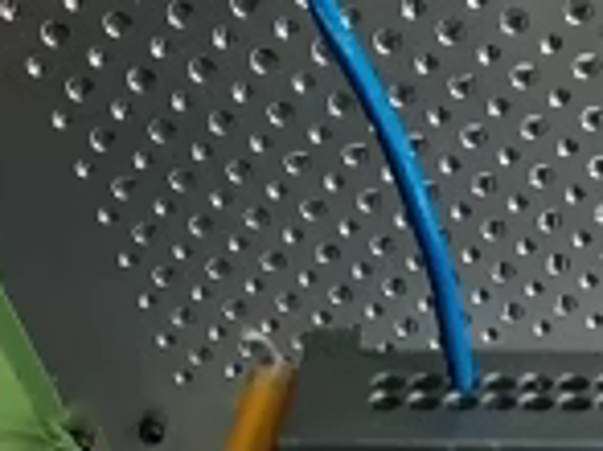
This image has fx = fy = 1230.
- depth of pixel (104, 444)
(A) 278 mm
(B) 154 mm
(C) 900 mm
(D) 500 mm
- (D) 500 mm
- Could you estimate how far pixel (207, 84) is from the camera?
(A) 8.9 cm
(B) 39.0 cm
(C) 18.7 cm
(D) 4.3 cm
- (B) 39.0 cm
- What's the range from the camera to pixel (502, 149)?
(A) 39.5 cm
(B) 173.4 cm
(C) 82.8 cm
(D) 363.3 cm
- (A) 39.5 cm
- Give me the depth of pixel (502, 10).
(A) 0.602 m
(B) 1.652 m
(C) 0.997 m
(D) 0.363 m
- (D) 0.363 m
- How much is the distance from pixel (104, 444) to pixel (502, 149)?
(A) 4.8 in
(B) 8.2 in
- (B) 8.2 in
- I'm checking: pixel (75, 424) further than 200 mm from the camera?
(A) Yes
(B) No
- (A) Yes
